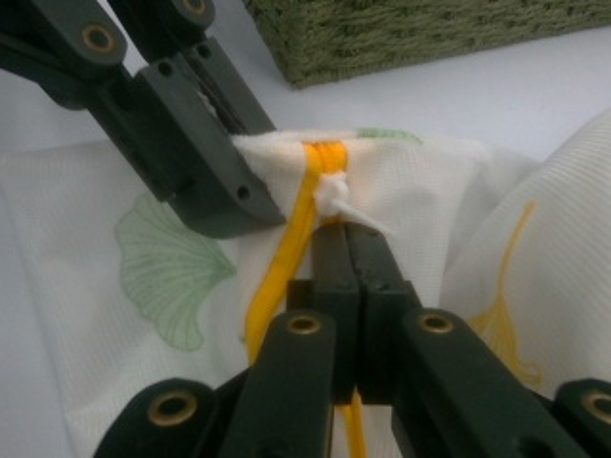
### Locate a green woven basket with one point.
(x=434, y=33)

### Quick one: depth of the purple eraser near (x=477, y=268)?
not in view

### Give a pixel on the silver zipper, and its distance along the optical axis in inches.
not in the image

### From where this photo was taken, how far away is the spot at (x=128, y=237)?
around 6.4 inches

### So is the orange zipper further from the camera than 2 inches, would you say? Answer yes or no.
yes

### Guess how far the spot at (x=228, y=20) is from the lens.
around 9.3 inches

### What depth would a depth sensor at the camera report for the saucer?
not in the image

